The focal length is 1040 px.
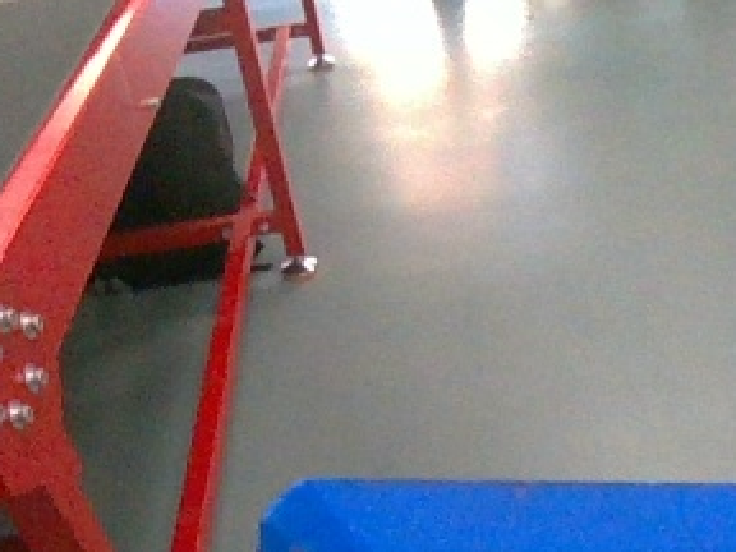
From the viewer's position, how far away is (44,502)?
748 mm

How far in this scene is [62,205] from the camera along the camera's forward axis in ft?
2.930

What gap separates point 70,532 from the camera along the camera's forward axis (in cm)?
76.8

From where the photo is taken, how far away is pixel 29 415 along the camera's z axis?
0.713 meters

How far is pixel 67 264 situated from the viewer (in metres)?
0.874

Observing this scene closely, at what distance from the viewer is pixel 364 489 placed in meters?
0.072
